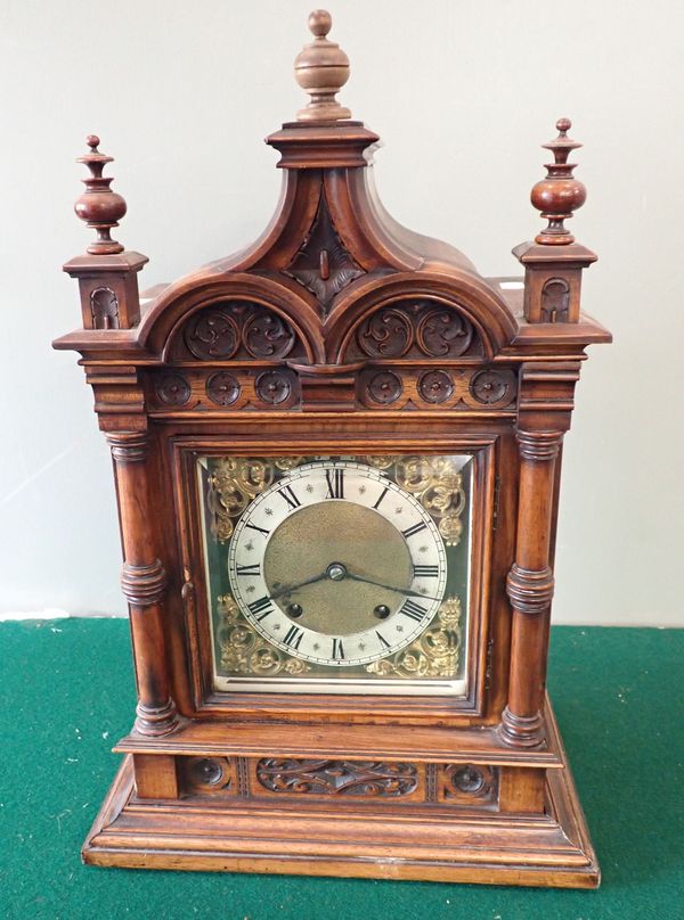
> How wide must the gripper open to fit around the brass clock dial at 338,565?
13.9 centimetres or so.
> With the gripper opened to 10 centimetres, will the gilt brass dial plate at 339,572 fit between the fingers?
No
> How long is it, the brass ornament at 428,649?
Roughly 6.3 centimetres.
> How much distance lies between the wooden moulding at 348,837 and the brass ornament at 428,649, point to point?
About 13.7 centimetres apart.
